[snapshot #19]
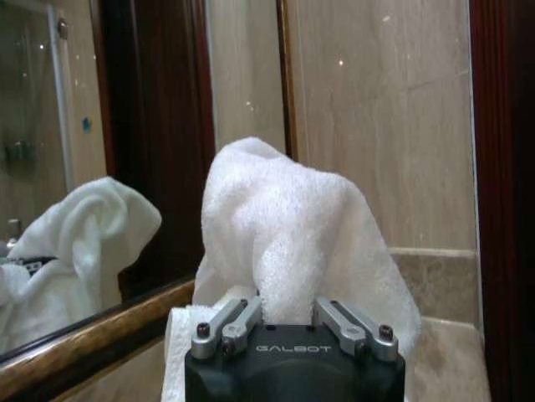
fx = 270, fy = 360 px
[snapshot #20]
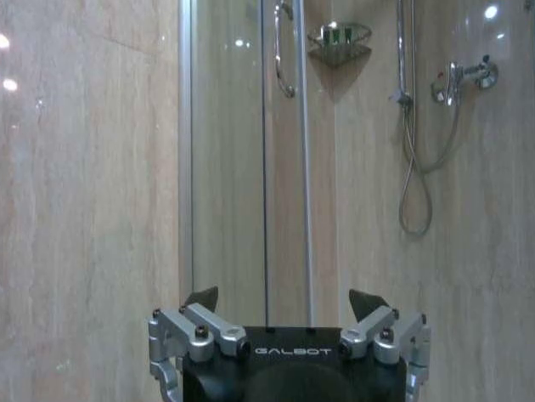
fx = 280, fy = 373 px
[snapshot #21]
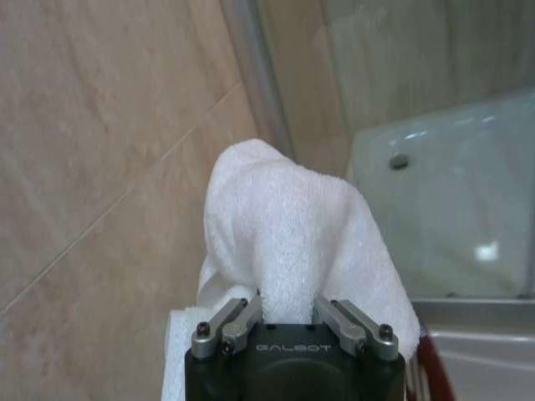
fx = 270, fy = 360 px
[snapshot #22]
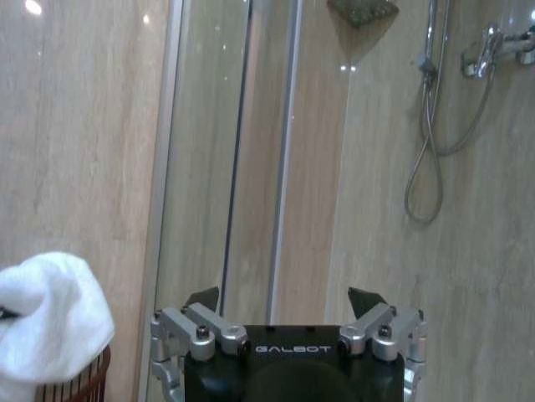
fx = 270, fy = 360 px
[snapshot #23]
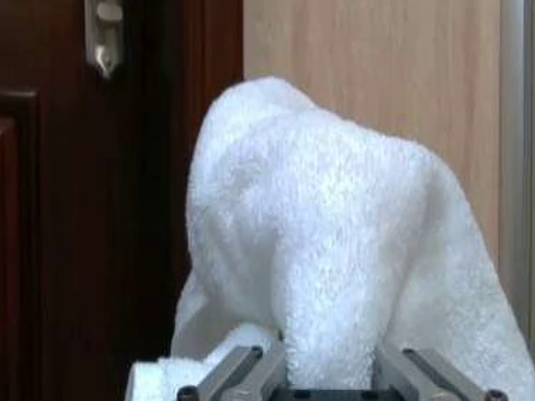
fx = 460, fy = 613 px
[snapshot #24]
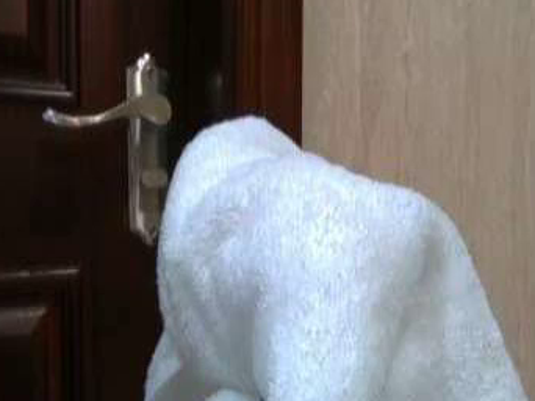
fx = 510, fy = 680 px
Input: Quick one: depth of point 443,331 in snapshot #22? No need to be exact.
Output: 0.94 m
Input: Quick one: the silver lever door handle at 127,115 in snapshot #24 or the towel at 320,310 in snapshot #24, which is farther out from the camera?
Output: the silver lever door handle
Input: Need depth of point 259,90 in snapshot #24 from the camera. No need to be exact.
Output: 0.50 m
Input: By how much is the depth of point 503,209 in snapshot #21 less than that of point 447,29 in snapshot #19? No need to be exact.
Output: 0.16 m
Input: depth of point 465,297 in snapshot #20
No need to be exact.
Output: 1.03 m
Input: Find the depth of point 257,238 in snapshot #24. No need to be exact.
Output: 0.19 m
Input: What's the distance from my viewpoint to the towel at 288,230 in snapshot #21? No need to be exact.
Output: 0.18 m
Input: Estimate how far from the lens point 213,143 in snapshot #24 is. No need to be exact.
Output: 0.24 m
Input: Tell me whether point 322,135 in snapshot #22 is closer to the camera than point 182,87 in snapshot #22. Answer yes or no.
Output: no
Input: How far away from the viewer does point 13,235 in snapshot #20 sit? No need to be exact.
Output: 0.65 m
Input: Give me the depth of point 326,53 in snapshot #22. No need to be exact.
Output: 1.21 m
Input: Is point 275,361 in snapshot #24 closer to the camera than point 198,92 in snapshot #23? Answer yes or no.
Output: yes
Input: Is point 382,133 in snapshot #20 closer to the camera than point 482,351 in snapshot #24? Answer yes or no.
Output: no
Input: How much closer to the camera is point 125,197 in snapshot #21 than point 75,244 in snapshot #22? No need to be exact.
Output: 0.44 m
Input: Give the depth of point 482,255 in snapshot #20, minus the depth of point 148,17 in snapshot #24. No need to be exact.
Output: 0.43 m
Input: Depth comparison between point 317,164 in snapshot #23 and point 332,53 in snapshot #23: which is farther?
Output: point 332,53 in snapshot #23
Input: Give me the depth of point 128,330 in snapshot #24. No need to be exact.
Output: 0.56 m
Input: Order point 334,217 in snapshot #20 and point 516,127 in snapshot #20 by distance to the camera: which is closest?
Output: point 516,127 in snapshot #20
